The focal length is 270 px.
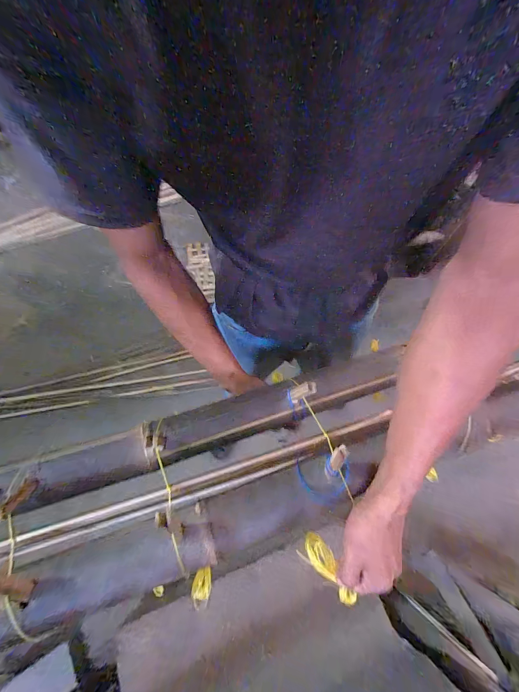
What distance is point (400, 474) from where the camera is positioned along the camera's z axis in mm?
261

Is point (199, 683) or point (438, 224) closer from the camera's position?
point (438, 224)

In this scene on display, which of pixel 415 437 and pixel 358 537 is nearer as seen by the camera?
pixel 415 437

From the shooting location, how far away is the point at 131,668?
0.712m

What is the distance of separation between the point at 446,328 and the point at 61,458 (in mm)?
426

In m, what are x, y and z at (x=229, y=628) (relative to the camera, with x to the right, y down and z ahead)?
(-0.089, 0.836, 0.788)

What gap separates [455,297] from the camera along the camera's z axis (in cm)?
22.7

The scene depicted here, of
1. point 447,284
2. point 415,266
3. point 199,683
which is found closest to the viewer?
point 447,284

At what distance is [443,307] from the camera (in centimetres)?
23.7

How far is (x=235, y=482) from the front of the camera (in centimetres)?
32.3

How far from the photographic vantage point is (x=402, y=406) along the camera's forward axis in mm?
271

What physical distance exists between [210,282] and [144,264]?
0.342 ft

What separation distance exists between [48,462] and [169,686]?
34.28 inches

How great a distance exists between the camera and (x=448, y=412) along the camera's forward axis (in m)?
0.230

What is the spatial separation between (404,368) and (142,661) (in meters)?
1.059

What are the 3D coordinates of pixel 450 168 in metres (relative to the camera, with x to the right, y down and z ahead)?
(0.158, -0.148, 0.221)

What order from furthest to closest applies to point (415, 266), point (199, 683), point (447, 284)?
point (199, 683) → point (415, 266) → point (447, 284)

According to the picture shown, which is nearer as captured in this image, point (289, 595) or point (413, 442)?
point (413, 442)

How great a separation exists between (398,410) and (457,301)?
0.391ft

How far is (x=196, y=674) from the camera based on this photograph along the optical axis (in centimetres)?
72.5

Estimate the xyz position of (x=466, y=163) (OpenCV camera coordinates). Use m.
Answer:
(0.162, -0.144, 0.209)

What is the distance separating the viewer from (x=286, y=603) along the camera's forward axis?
0.809m

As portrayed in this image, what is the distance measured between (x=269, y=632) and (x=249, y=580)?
0.428ft
